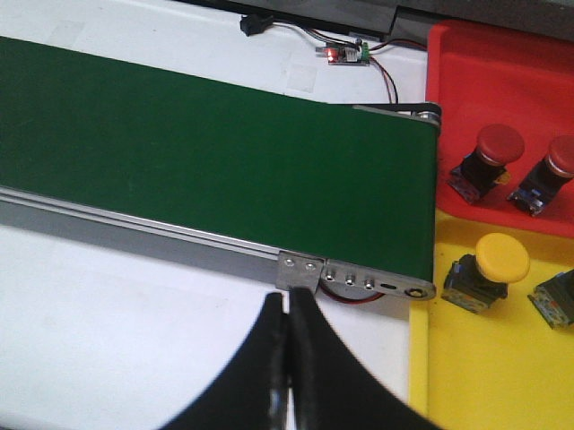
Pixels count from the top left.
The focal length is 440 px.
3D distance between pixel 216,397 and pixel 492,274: 28.9 centimetres
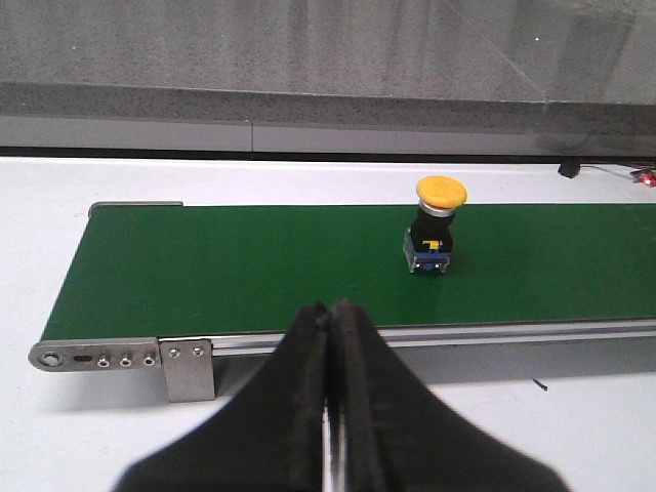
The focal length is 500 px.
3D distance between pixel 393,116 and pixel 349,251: 27.0 centimetres
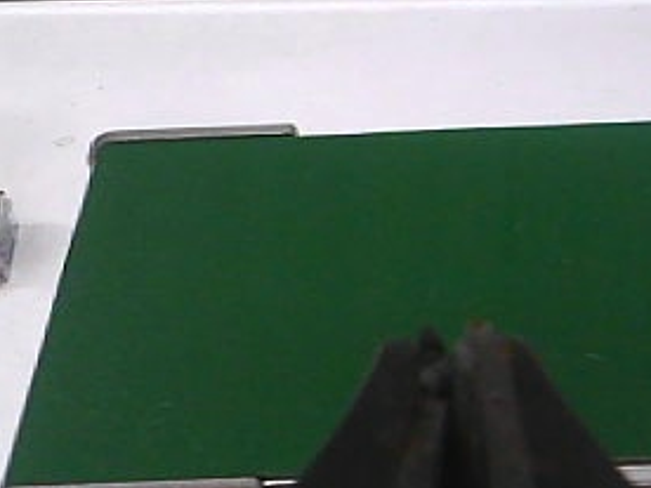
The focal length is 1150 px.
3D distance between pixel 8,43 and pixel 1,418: 23.7 centimetres
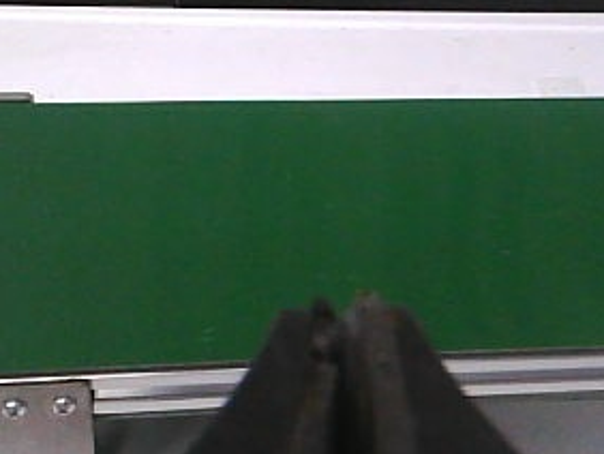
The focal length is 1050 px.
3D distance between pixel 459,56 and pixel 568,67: 6.7 centimetres
